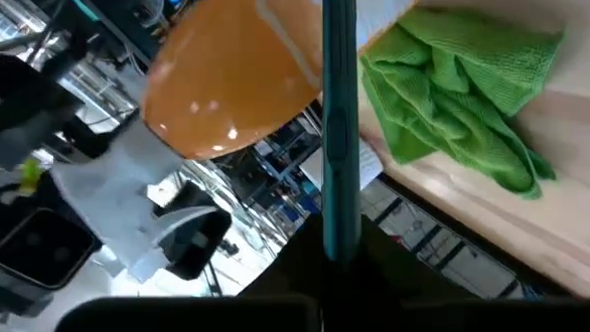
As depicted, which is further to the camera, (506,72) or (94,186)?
(94,186)

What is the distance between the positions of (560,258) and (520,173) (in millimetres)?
186

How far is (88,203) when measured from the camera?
0.770 ft

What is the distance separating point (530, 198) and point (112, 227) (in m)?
0.338

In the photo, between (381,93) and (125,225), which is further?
(381,93)

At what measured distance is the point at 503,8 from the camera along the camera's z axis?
0.634ft

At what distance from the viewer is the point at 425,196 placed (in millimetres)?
590

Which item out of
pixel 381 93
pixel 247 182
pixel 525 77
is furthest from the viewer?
pixel 247 182

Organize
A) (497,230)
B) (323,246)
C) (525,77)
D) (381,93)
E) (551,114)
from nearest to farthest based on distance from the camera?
1. (323,246)
2. (525,77)
3. (551,114)
4. (381,93)
5. (497,230)

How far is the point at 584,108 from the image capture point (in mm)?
199

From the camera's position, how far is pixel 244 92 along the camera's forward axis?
0.433 feet

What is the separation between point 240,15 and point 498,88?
0.195m

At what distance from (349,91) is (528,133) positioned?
24.9 cm

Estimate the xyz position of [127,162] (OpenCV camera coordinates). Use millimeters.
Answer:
(-122, -2, 240)

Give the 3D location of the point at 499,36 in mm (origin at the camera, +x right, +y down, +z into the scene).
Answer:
(126, -80, 196)

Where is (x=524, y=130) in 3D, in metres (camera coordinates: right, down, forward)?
(0.185, -0.029, 0.256)

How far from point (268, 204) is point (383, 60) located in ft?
15.897

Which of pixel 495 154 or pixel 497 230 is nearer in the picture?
pixel 495 154

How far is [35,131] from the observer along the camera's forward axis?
210 mm

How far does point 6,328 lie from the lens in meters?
2.551

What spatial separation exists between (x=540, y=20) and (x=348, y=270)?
197 millimetres

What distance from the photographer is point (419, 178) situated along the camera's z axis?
0.549m

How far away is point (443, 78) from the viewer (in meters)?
0.235
